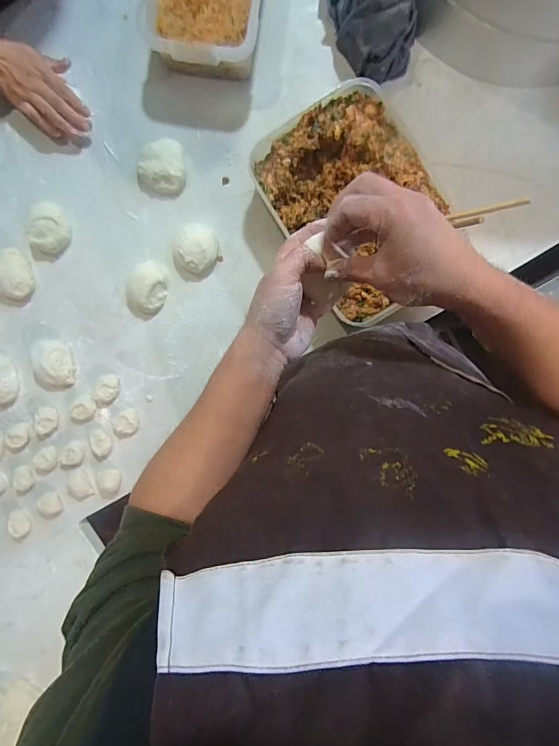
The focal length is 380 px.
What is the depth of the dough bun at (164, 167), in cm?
61.6
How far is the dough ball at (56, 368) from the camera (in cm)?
66.3
